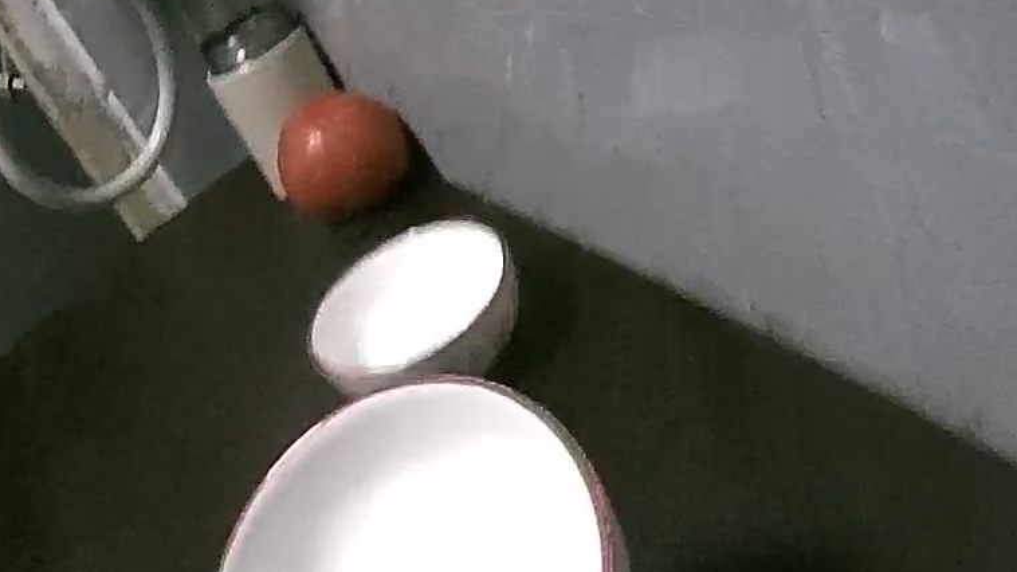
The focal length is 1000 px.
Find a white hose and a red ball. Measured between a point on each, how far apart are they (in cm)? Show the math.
White hose: pixel (19, 177), depth: about 68.0 cm
Red ball: pixel (340, 148), depth: about 50.3 cm
Offset across the image: about 32.1 cm
Depth offset = 68.0 - 50.3 = 17.7 cm
Total distance = sqrt(offset across the image^2 + depth offset^2) = sqrt(32.1^2 + 17.7^2) = 36.7 cm
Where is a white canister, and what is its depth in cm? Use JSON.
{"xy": [266, 63], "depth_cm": 53.4}
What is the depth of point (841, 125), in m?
0.252
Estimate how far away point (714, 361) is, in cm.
35.7
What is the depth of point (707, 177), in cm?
32.8
